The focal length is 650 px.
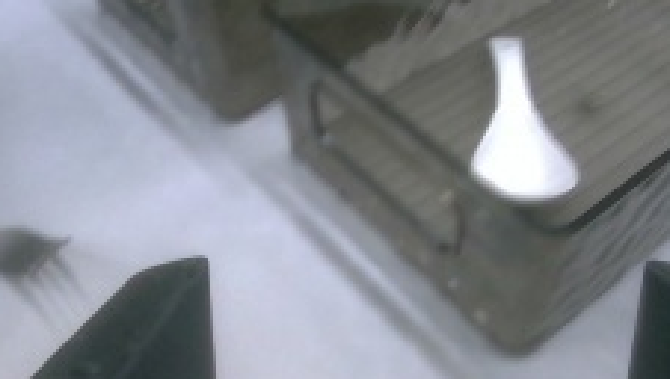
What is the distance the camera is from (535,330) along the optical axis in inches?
8.51

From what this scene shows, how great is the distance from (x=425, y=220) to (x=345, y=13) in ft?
0.341

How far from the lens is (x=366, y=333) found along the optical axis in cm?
24.2

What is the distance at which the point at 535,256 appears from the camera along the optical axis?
0.597ft

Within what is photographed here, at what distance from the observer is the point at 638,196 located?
0.195 meters

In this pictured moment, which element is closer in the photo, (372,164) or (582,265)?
(582,265)

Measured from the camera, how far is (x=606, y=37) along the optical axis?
0.351m

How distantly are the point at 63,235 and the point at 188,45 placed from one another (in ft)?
0.335

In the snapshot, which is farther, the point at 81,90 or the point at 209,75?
the point at 81,90

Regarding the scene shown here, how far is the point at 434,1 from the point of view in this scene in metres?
0.318

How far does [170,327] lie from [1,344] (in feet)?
0.681

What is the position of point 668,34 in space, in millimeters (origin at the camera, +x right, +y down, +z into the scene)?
(181, -84, 349)

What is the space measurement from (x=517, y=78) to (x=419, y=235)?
0.114 metres

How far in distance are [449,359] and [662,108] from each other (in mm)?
174

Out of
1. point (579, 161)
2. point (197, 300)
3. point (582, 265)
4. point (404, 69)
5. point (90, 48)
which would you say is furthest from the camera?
point (90, 48)

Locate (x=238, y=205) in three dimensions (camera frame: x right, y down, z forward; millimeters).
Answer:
(-42, 8, 291)

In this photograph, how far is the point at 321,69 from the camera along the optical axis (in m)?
0.234

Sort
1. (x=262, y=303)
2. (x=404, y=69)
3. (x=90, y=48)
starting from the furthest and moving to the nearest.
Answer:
(x=90, y=48), (x=404, y=69), (x=262, y=303)

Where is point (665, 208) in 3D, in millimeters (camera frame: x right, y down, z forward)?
(118, 7, 224)

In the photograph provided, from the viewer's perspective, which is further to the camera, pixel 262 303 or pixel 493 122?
pixel 493 122

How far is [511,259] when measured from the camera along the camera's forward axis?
19.2cm

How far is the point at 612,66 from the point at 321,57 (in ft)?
0.591

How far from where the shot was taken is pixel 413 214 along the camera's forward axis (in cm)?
23.9
